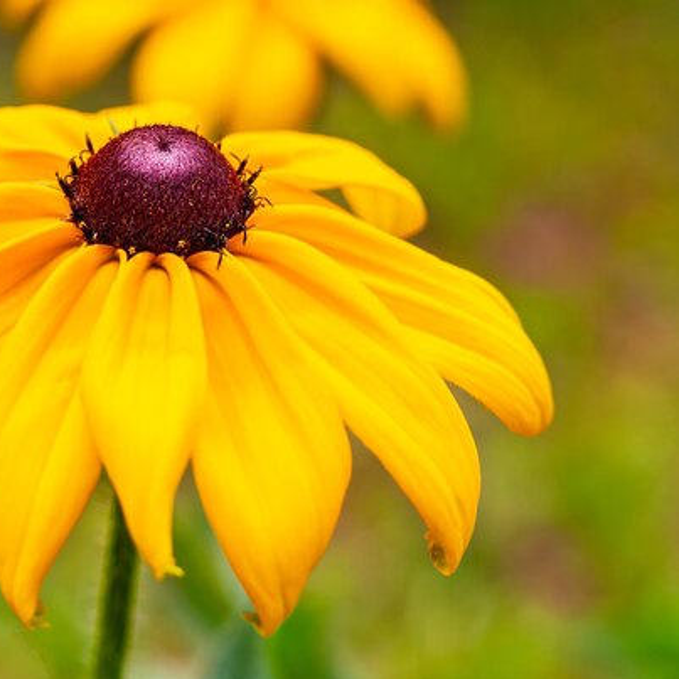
Along the viewing direction, how far away is the curved petal at x=267, y=442?
(A) 512 millimeters
(B) 236 millimeters
B
Let's figure out how wide the curved petal at x=267, y=442 is. A rough figure will do.
14 millimeters
Quick question, how long is the flower disc florets? A rough figure will do.
20 millimeters
How far off is the flower disc florets from whoever took this picture?
(A) 258 millimeters
(B) 104 millimeters
(C) 164 millimeters
A
